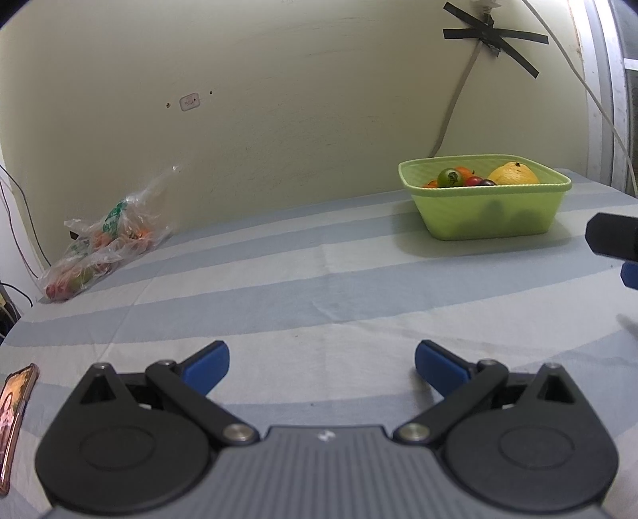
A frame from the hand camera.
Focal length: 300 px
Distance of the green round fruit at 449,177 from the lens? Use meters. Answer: around 0.260 meters
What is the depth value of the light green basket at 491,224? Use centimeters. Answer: around 23.5 centimeters
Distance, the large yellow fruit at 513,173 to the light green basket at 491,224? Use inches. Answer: around 2.2 inches
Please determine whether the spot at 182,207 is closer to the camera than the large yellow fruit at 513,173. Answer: no
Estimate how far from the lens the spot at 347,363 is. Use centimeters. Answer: around 16.6 centimeters
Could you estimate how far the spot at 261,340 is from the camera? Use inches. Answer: around 7.8 inches
